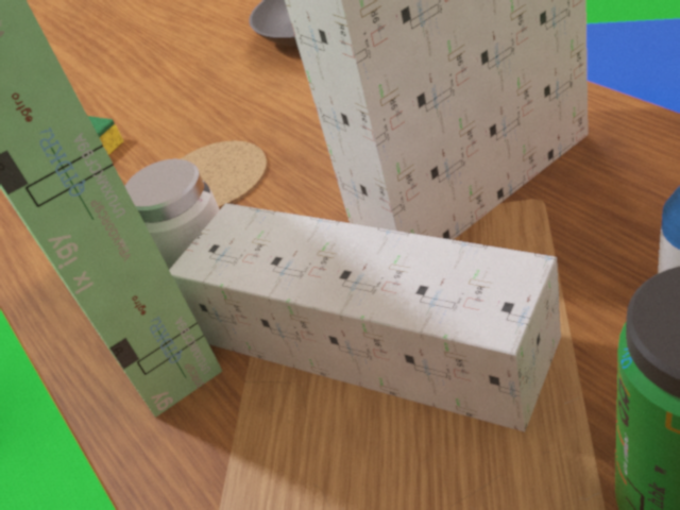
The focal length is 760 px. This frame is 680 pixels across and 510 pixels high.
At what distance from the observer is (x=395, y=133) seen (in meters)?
0.476

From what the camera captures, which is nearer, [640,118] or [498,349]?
[498,349]

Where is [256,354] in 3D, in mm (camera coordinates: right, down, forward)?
(-57, 68, 517)

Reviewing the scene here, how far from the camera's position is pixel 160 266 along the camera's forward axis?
45.0 centimetres

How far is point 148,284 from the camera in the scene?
451 mm

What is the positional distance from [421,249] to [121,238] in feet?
0.573

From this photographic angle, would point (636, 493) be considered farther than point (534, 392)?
No

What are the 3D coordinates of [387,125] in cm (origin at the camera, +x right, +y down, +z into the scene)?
(2.9, -8.0, 46.9)

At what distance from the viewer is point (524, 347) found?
0.399 metres

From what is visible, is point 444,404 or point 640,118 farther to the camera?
point 640,118

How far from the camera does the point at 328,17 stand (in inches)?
16.81

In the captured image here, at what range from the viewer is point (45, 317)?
606 mm

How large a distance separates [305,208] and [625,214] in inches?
9.79

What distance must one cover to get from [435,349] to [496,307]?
0.040m

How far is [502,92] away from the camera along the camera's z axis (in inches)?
20.66

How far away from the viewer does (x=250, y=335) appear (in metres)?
0.502

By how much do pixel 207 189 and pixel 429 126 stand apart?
6.50 inches

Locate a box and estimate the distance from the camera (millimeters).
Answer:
(378,308), 431 millimeters
